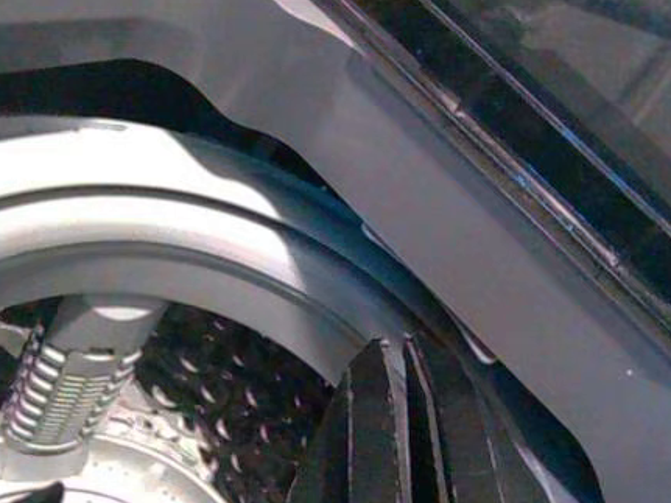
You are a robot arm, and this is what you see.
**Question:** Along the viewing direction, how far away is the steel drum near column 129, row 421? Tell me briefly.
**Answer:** Roughly 0.591m from the viewpoint.

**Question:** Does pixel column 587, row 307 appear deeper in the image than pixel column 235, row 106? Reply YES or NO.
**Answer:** NO

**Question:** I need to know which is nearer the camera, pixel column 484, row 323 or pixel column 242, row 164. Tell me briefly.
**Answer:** Looks like pixel column 484, row 323.

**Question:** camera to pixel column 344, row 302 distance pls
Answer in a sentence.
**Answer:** It's about 0.349m away.

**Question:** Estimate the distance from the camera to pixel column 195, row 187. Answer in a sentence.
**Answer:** It's roughly 0.322m from the lens.

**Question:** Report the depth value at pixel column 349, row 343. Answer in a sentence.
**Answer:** It's roughly 0.367m from the lens.

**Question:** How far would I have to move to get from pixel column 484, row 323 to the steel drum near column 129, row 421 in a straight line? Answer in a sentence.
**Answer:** It's about 0.424m.

